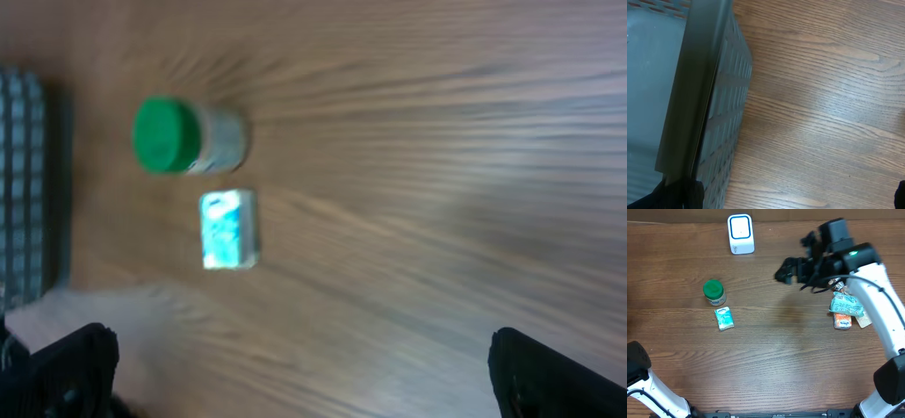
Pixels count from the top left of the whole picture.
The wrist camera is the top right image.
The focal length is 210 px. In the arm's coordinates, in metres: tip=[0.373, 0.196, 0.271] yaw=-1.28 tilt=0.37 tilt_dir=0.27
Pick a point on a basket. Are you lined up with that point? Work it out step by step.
Basket: pixel (629, 96)
Where the gripper would land: (795, 120)
Gap right in the image ≈ -0.288 m
Gap up in the image ≈ 0.042 m
Image right, in the arm's axes = (cos(yaw), sin(yaw)) = (cos(-1.28), sin(-1.28)) = (0.287, -0.958)
Image up, in the arm's axes = (-sin(yaw), cos(yaw)) = (0.958, 0.287)
Move = gap right * image right + gap up * image up = -0.288 * (0.287, -0.958) + 0.042 * (0.958, 0.287) = (-0.042, 0.288) m
New position = tip + move = (0.373, 0.196) + (-0.042, 0.288) = (0.331, 0.484) m
Length of the move = sqrt((-0.042)^2 + 0.288^2) = 0.291 m
Lined up (within 0.02 m)? 0.291 >= 0.02, so no
